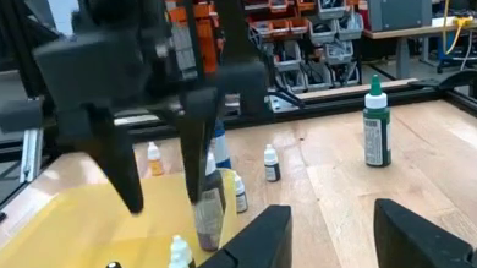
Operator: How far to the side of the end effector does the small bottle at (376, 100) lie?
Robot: Right by 9.1 centimeters.
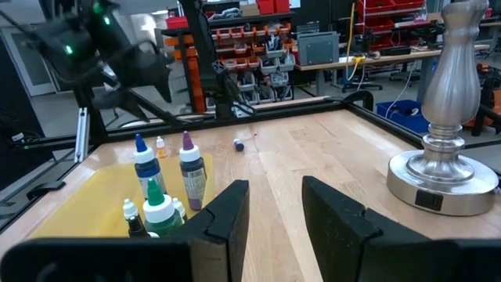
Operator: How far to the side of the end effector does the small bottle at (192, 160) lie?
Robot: Left by 9.4 centimeters.
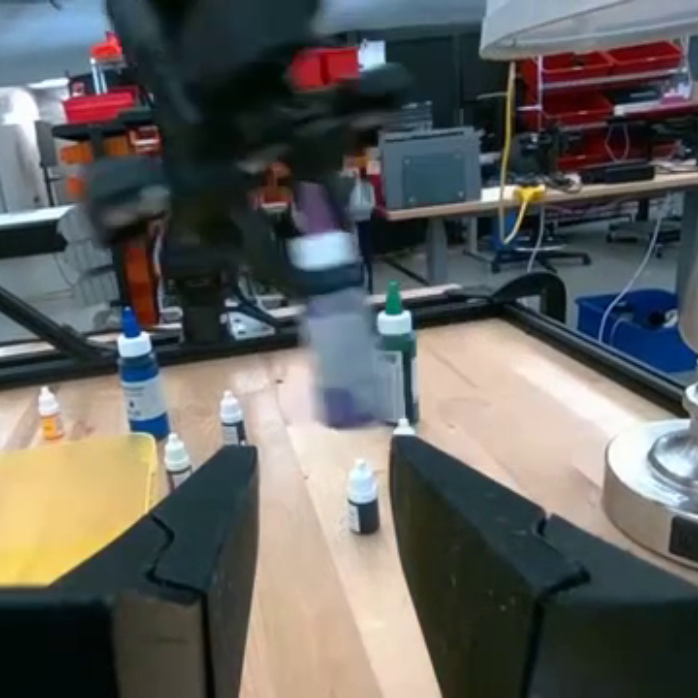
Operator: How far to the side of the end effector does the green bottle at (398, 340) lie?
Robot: Right by 9.6 centimeters.
